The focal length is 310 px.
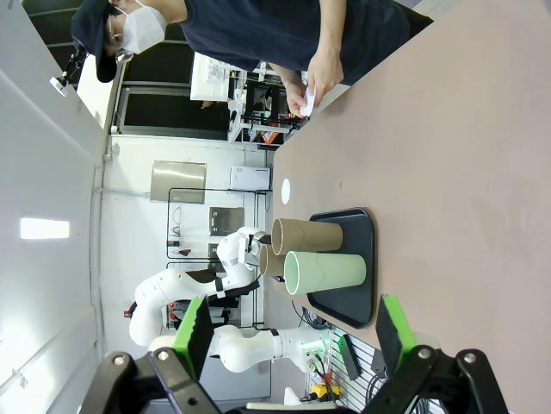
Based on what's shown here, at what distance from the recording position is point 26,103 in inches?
77.54

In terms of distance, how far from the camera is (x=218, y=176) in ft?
15.067

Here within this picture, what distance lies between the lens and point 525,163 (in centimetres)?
28.7

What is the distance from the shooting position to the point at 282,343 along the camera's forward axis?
3.521 feet

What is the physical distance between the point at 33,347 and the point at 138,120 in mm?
3578

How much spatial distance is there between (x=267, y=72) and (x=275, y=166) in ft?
7.535

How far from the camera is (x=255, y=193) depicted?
470.6cm

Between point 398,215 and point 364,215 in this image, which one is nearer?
point 398,215

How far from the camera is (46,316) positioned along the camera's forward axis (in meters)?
2.441

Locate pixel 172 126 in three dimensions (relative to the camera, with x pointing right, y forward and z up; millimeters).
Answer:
(-1628, 4500, 1416)

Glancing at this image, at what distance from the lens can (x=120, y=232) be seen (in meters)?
4.178

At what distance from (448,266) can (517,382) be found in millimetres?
210

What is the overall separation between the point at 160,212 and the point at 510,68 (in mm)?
4530

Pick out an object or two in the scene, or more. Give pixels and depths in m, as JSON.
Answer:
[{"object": "small white round disc", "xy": [284, 190], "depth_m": 1.187}]

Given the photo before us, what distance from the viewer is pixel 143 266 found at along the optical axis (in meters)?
4.222

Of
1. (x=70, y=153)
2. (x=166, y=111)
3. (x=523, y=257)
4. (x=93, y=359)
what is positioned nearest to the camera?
(x=523, y=257)

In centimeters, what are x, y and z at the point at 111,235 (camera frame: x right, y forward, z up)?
(-245.6, 413.9, -27.4)

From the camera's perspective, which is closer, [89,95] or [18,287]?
[18,287]
